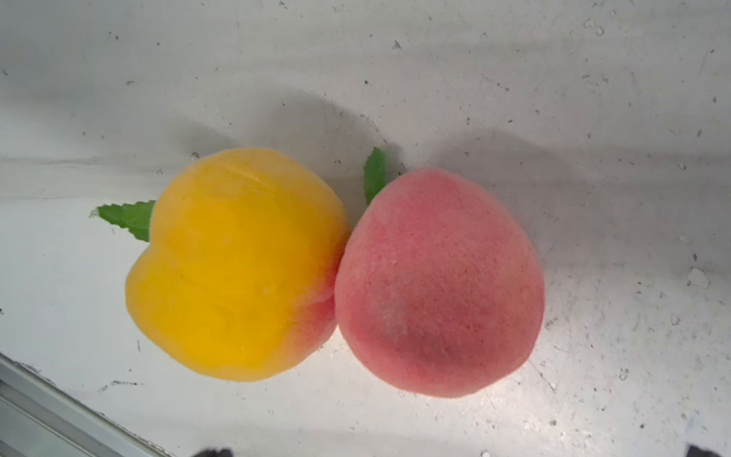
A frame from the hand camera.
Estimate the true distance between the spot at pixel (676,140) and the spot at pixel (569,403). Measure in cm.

Close to 11 cm.

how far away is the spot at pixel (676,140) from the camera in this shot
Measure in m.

The spot at pixel (676,140) sits about 0.17 m away.

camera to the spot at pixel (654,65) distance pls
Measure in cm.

About 17 cm from the camera.

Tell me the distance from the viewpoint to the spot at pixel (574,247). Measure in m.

That's 0.18 m.

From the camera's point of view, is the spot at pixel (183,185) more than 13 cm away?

Yes.

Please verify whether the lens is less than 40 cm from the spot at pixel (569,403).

Yes.

